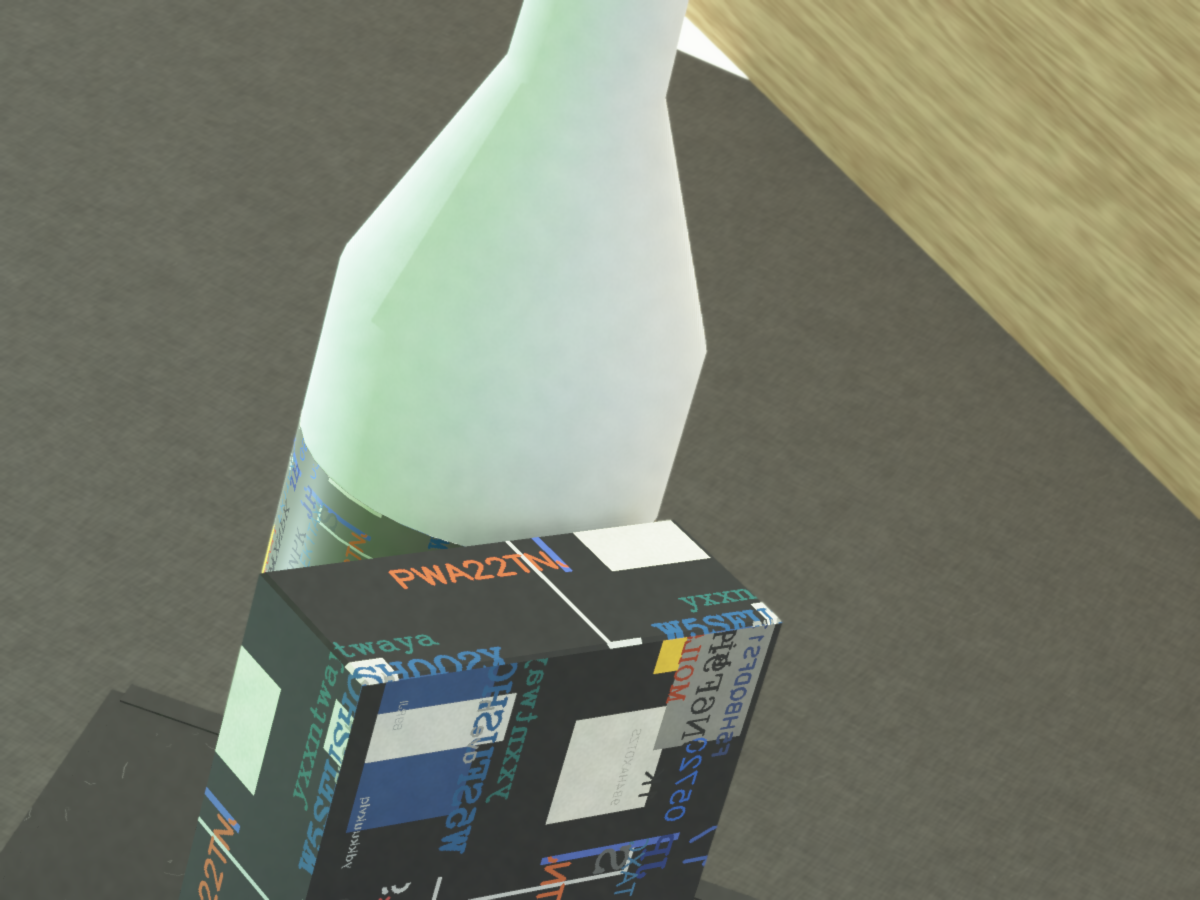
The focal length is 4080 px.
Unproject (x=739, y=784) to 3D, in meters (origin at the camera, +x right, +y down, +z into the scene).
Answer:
(0.136, 0.326, 3.967)

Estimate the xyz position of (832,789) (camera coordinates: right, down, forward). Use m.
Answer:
(0.228, 0.333, 4.002)

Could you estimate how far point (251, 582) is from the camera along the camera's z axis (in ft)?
13.339

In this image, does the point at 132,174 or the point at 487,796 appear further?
the point at 132,174

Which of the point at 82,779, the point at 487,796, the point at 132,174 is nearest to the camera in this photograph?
the point at 487,796

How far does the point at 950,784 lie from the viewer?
13.340 feet

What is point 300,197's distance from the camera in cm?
485.9

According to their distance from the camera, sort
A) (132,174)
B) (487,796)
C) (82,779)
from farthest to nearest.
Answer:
1. (132,174)
2. (82,779)
3. (487,796)

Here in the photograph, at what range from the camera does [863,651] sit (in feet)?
13.955

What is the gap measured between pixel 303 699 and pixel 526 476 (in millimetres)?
75

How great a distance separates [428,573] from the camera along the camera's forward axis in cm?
76.9

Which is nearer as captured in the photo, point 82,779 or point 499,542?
point 499,542

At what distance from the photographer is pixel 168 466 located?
422.5cm

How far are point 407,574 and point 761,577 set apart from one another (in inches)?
140.84

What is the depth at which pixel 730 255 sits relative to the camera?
502.2cm

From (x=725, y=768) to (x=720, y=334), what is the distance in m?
4.027

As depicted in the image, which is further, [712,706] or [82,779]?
[82,779]

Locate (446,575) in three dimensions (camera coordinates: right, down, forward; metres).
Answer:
(-0.029, 0.024, 0.770)

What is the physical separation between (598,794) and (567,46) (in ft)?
0.471

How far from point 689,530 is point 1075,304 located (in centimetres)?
75.5

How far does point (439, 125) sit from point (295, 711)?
14.496 ft

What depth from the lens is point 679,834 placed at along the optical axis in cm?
80.5

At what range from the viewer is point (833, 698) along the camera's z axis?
4.155m
